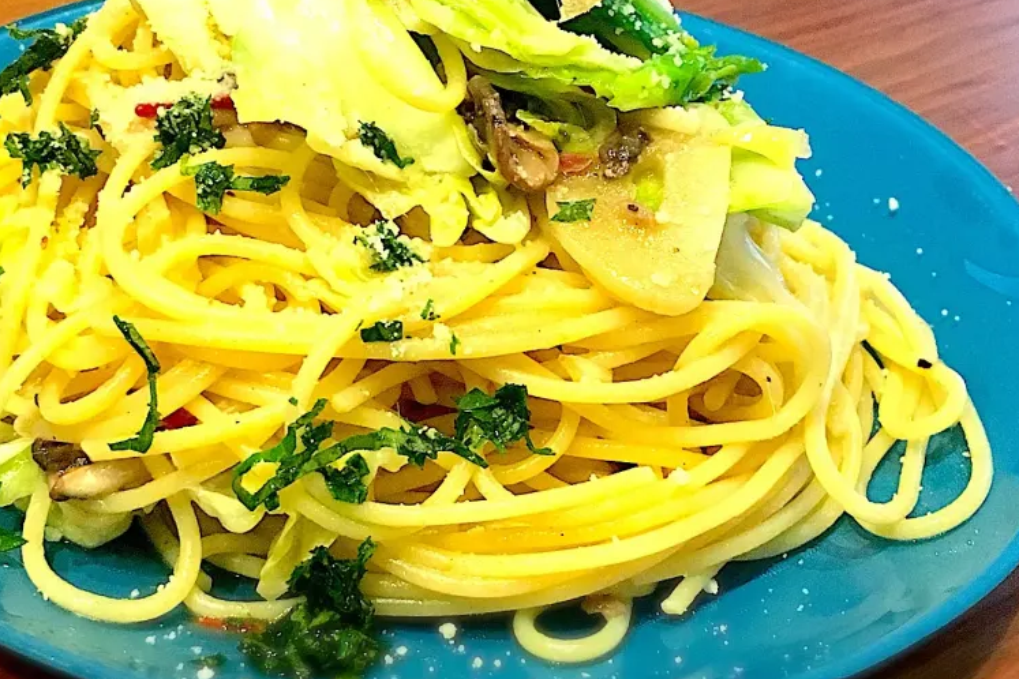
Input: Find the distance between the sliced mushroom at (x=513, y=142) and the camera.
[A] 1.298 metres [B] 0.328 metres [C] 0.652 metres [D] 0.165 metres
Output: B
